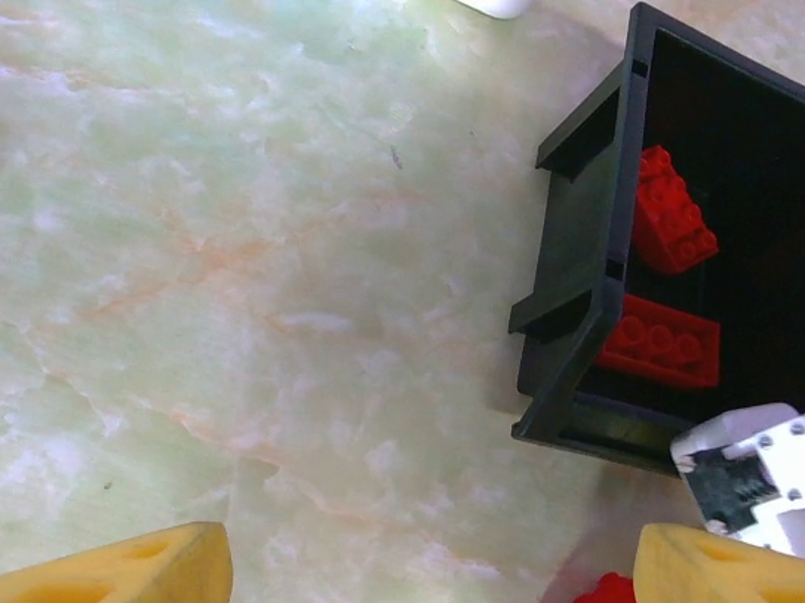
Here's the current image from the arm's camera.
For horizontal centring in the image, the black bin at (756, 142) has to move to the left.
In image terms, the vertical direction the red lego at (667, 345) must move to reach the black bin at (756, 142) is up.
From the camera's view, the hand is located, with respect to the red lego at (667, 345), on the left.
